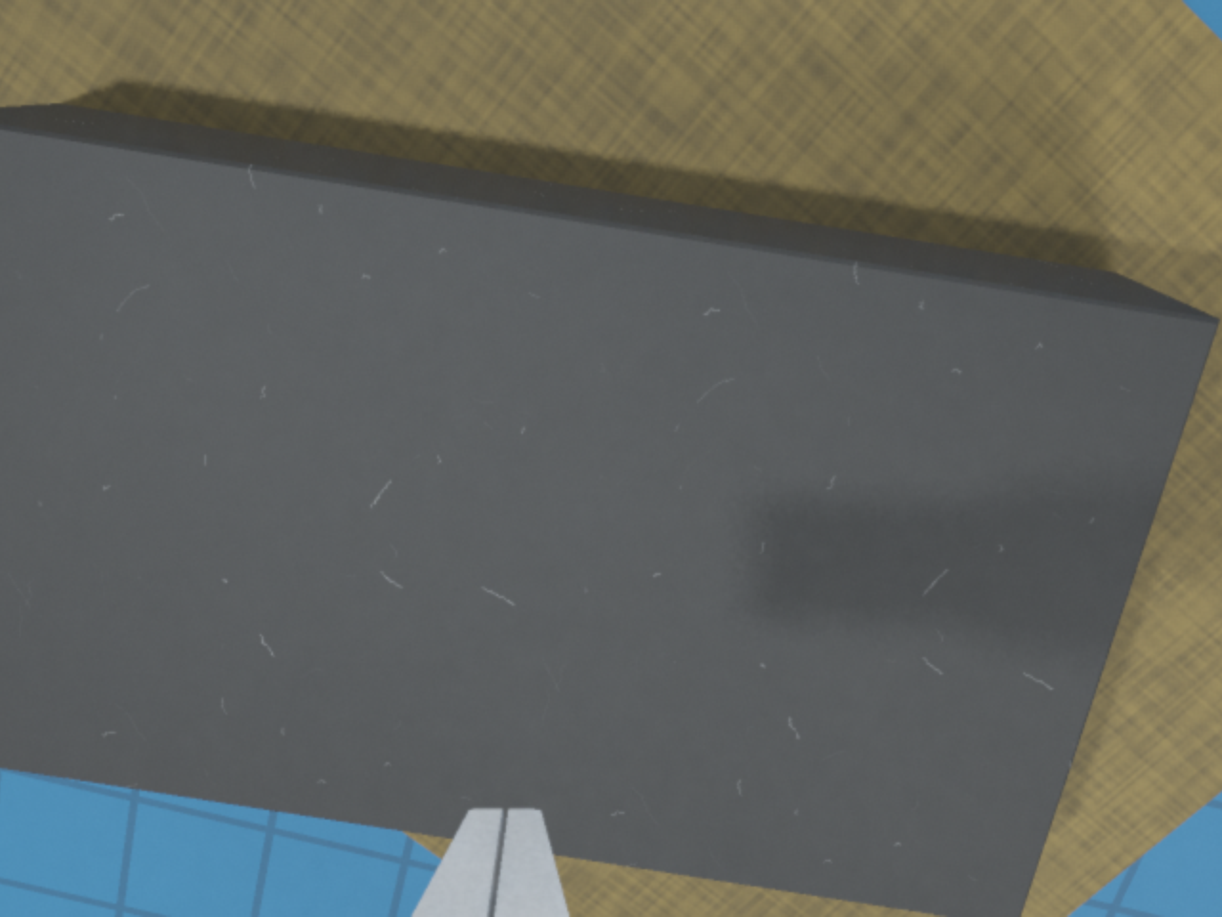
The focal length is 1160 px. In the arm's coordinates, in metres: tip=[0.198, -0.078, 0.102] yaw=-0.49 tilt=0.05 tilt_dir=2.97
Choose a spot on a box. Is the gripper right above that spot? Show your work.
Box: at (529, 503)
Spot straight below the gripper: (559, 546)
Offset right in the image ~ -0.005 m
Offset up in the image ~ 0.009 m
Image right, in the arm's axes = (cos(yaw), sin(yaw)) = (cos(-0.49), sin(-0.49)) = (0.882, -0.471)
Image up, in the arm's axes = (-sin(yaw), cos(yaw)) = (0.471, 0.882)
Move = offset right * image right + offset up * image up = -0.005 * (0.882, -0.471) + 0.009 * (0.471, 0.882) = (0.000, 0.010) m
Target = tip + move = (0.198, -0.078) + (0.000, 0.010) = (0.198, -0.068) m
Length of the move = sqrt(0.000**2 + 0.010**2) = 0.010 m
Lined up (within 0.02 m)? 0.010 < 0.02, so yes
